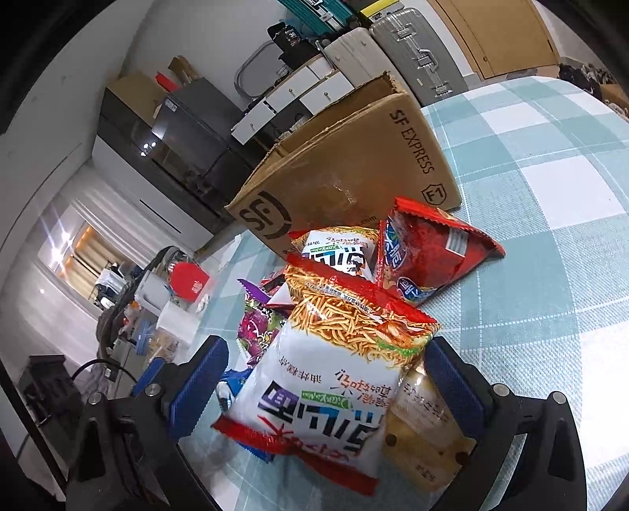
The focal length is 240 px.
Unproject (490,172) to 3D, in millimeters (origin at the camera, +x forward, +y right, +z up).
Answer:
(185, 166, 99)

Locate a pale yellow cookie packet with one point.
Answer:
[425, 429]

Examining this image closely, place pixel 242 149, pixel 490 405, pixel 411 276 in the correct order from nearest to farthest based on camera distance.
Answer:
1. pixel 490 405
2. pixel 411 276
3. pixel 242 149

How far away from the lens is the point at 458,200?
0.18m

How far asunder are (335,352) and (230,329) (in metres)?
0.28

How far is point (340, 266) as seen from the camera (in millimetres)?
169

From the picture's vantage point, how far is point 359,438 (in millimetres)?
92

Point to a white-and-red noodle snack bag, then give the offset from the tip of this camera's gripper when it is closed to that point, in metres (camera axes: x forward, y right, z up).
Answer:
(330,377), offset (-0.036, 0.001, -0.008)

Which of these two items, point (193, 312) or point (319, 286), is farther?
point (193, 312)

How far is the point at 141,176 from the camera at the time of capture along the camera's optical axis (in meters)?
2.63

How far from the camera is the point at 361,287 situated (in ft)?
0.37

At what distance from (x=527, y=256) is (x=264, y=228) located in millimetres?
252

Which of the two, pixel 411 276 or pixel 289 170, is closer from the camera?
pixel 411 276

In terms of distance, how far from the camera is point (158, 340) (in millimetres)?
739

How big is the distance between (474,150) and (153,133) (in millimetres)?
3310

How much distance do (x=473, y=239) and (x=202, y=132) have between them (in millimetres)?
2665

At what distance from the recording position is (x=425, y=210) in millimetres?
120

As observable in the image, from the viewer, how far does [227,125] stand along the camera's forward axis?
2067 millimetres

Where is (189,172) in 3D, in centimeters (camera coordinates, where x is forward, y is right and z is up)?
(254.0, -171.8, 126.3)
